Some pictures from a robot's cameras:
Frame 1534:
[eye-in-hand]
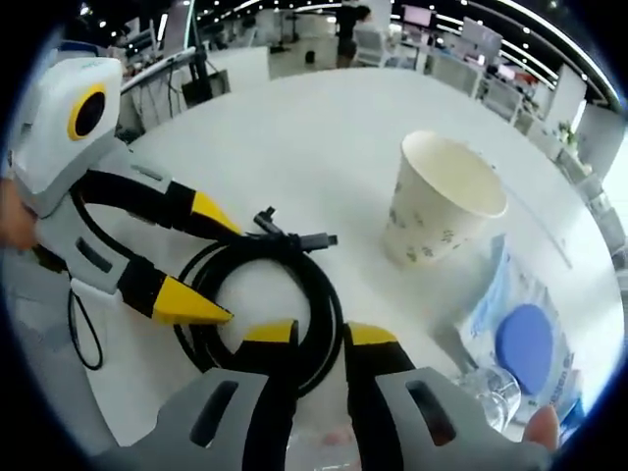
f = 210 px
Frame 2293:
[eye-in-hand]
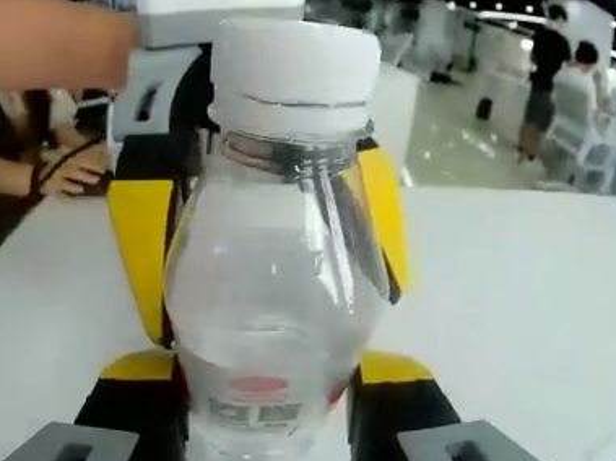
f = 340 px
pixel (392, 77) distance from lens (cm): 165.3
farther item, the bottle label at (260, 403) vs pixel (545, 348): pixel (545, 348)
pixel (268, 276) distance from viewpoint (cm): 6.7
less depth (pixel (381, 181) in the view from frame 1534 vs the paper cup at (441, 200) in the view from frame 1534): paper cup at (441, 200) in the view from frame 1534
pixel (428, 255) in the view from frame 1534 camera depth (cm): 12.2
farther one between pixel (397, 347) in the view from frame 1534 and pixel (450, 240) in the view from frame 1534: pixel (450, 240) in the view from frame 1534
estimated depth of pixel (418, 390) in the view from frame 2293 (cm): 8.2
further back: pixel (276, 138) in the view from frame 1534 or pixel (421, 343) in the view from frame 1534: pixel (276, 138) in the view from frame 1534
